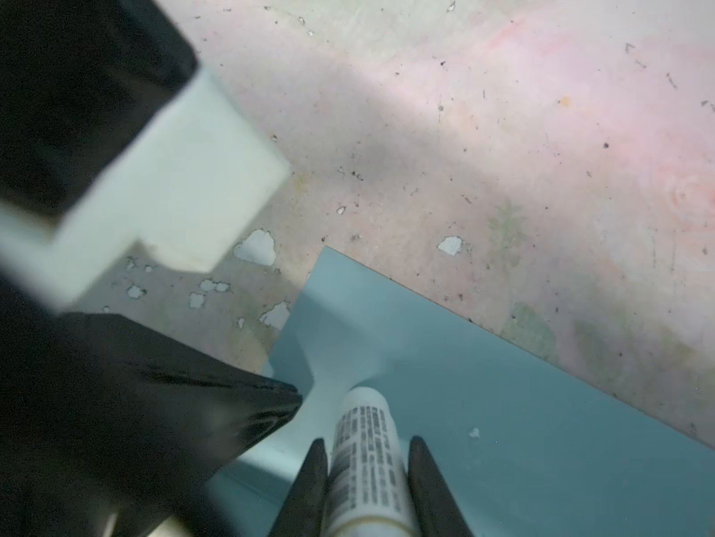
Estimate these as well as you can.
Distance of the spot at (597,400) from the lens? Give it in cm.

14.6 cm.

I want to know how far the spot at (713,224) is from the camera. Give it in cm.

16.4 cm.

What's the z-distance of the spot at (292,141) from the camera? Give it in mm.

167 mm.

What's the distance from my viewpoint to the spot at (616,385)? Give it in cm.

14.8 cm.

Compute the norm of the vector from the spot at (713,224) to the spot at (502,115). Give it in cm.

12.8 cm.

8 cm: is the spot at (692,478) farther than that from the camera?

Yes.

